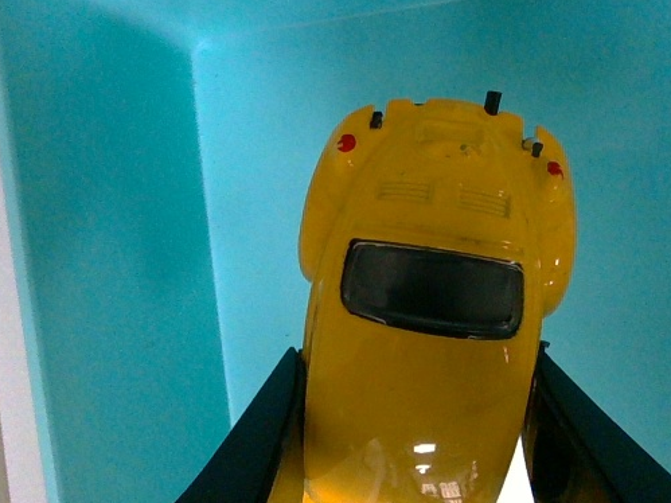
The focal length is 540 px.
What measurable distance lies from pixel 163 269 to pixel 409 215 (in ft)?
0.537

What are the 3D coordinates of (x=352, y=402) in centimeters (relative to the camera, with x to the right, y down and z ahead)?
(0.3, 2.3, 8.2)

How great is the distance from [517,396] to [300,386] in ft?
0.108

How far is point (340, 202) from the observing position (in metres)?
0.088

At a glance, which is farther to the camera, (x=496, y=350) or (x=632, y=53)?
(x=632, y=53)

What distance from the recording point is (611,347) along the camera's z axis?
0.720 feet

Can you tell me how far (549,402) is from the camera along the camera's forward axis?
0.077 metres

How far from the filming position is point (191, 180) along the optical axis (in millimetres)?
243

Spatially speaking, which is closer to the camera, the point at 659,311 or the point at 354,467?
the point at 354,467

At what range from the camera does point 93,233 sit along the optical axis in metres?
0.184

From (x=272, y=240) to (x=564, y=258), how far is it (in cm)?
17.7

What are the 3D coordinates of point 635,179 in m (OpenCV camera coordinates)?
(0.120, -0.029, 0.209)

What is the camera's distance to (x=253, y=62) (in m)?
0.242

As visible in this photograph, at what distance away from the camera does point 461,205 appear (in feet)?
0.262

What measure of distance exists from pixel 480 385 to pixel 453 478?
15 mm

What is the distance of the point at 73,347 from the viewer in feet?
0.565

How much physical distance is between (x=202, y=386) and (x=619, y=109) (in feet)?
0.689

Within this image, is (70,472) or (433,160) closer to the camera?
(433,160)

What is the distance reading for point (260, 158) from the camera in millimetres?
247

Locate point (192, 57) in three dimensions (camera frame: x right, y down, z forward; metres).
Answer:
(-0.064, -0.087, 0.241)

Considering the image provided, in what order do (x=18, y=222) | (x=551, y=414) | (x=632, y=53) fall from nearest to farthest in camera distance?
(x=551, y=414)
(x=18, y=222)
(x=632, y=53)

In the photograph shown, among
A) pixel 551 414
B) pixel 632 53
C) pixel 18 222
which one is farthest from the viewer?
pixel 632 53
